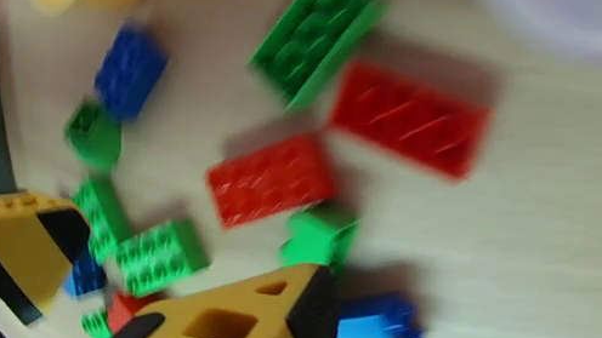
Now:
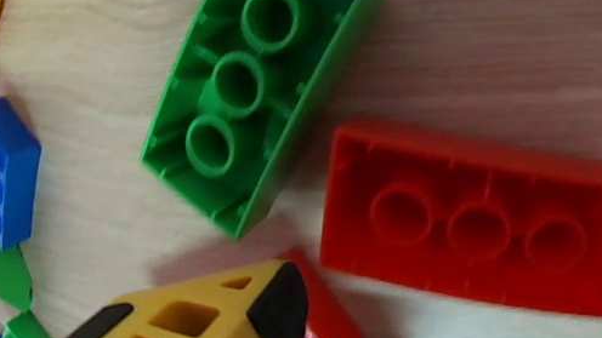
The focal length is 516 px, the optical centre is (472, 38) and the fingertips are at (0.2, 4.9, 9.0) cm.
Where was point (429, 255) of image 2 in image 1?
[382, 125]
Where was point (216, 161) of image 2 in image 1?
[287, 72]
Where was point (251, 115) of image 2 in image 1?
[310, 52]
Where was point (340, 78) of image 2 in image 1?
[356, 40]
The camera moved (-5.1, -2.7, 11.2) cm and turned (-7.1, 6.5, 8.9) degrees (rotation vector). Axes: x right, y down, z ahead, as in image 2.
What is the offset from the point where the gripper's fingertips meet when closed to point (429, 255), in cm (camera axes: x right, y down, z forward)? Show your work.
Match in image 1: (382, 125)
Lens distortion: small
Without the rotation = (382, 125) rotated by (7.1, -6.5, -8.9) degrees = (332, 79)
Parallax in y = 79 - 255 = -176 px
Pixels from centre = 79 - 38 = 41 px
Depth = (focal length * move down - pixels from centre * move ahead) / parallax = (516 * (-2.7) - 41 * 11.2) / (-176) = (-1393.2 - 459.2) / (-176) = -1852.4 / (-176) = 10.5 cm
Right of the camera ≈ -1.0 cm
Down from the camera ≈ 4.7 cm
From the fingertips = (right, down, depth) - fingertips = (-1.0, 4.7, 10.5) - (0.2, 4.9, 9.0) = (-1.2, -0.2, 1.5) cm
Is that point where the fingertips would close? maybe
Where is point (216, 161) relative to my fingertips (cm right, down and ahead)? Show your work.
Match in image 1: (287, 72)
Lens distortion: too large to triangulate
Depth by eye ≈ 10.1 cm
Right of the camera ≈ -5.7 cm
Down from the camera ≈ 2.7 cm
From the fingertips = (right, down, depth) - fingertips = (-5.7, 2.7, 10.1) - (0.2, 4.9, 9.0) = (-5.9, -2.2, 1.1) cm
Is that point where the fingertips would close? no
